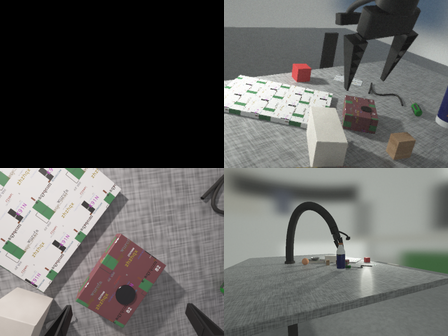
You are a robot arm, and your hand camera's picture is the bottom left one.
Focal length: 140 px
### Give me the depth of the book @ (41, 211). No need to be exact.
The book @ (41, 211) sits about 0.18 m away.

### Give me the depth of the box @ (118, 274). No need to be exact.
The box @ (118, 274) sits about 0.17 m away.

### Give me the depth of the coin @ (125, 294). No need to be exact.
The coin @ (125, 294) sits about 0.17 m away.

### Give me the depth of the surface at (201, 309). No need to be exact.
The surface at (201, 309) sits about 0.23 m away.

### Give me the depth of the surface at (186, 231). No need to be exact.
The surface at (186, 231) sits about 0.21 m away.

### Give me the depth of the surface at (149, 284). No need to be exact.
The surface at (149, 284) sits about 0.18 m away.

